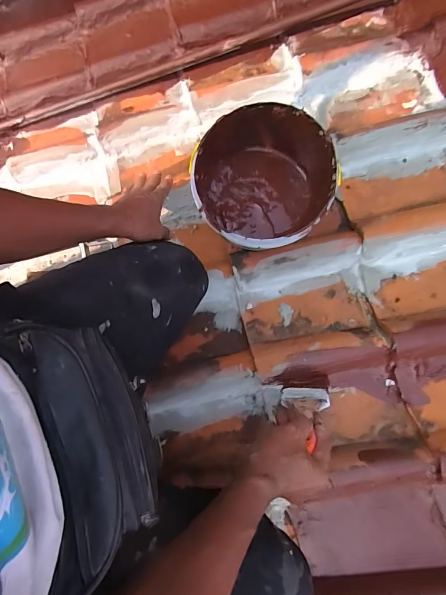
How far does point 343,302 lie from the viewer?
66.8 centimetres

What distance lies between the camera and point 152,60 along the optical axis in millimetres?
780

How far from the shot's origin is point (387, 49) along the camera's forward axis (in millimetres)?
691

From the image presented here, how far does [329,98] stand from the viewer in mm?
718

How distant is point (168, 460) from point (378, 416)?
0.376 m

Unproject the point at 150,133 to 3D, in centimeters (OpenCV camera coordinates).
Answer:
(-16.3, -36.8, 76.1)

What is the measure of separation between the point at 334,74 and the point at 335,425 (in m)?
0.674

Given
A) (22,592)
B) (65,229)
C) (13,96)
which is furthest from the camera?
(13,96)

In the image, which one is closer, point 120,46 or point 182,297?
point 182,297

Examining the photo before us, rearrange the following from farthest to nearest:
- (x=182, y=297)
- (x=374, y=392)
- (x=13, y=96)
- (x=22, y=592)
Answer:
(x=13, y=96), (x=374, y=392), (x=182, y=297), (x=22, y=592)

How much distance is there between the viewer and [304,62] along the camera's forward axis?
698 millimetres

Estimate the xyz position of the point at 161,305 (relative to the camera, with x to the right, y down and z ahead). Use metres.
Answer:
(-0.090, 0.010, 0.506)

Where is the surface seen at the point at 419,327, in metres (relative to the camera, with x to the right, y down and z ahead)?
(0.321, 0.048, 0.609)

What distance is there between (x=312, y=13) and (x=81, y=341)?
0.812m

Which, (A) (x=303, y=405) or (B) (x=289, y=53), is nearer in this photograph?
(A) (x=303, y=405)

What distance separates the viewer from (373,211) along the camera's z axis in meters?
0.678

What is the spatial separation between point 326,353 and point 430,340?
0.162 m

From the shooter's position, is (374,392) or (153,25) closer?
(374,392)

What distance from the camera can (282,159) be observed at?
612 mm

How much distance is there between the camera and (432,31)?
26.27 inches

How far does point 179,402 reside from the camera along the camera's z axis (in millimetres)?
680

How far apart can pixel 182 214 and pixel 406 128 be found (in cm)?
45.2

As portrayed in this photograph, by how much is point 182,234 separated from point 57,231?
1.114ft
